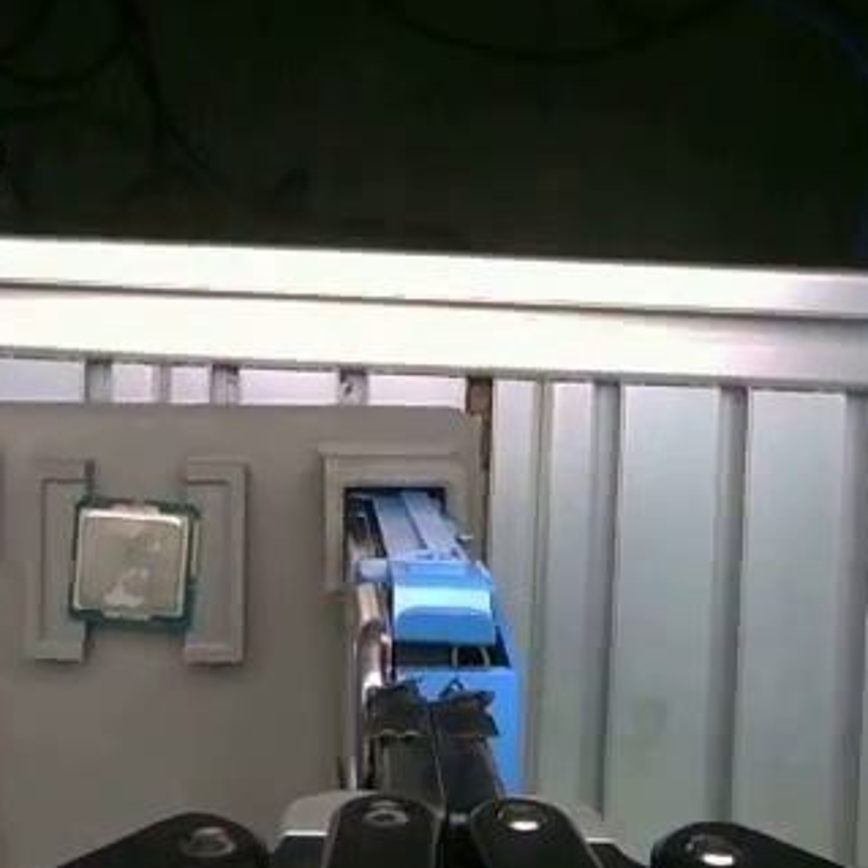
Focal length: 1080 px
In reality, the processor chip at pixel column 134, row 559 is 36mm wide.
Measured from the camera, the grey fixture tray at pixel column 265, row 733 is 324mm away.
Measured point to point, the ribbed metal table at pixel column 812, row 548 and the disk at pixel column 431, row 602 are 203mm apart.
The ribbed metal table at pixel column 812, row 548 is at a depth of 334mm.
